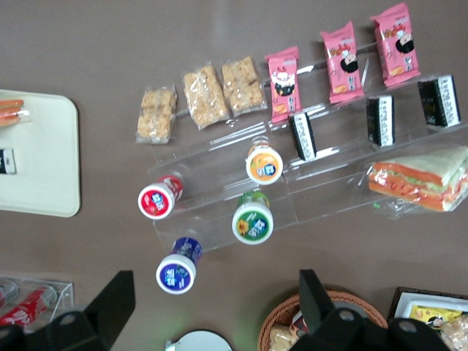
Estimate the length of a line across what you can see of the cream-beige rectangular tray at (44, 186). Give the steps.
Real size ≈ 26.9 cm
Edges: (40, 93), (40, 213)
Size in pixels = 213 − 93 = 120 px
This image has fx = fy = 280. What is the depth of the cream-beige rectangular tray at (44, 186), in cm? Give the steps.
Depth = focal length × real size / size in pixels = 280 × 26.9 / 120 = 62.8 cm
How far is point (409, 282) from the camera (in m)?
0.63
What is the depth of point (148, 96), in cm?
54.9
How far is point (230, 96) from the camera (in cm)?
52.0
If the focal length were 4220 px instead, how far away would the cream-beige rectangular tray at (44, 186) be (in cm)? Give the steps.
Depth = focal length × real size / size in pixels = 4220 × 26.9 / 120 = 946.0 cm
